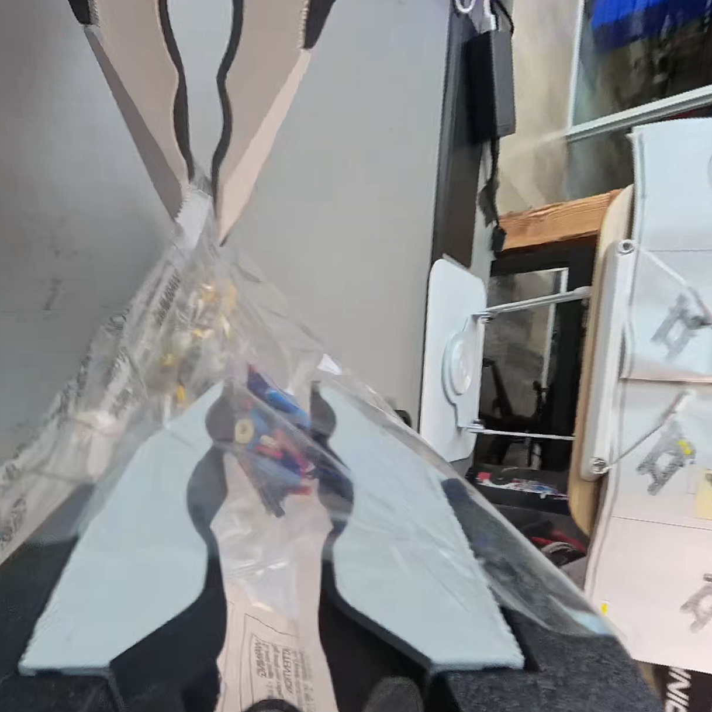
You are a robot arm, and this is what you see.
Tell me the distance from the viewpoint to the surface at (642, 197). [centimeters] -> 49.8 centimeters.
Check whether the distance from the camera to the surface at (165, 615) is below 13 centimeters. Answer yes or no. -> yes
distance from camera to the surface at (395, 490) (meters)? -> 0.092 meters or so.
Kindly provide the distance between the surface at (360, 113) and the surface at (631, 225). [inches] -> ~10.5 inches
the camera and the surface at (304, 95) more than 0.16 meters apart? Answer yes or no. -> yes
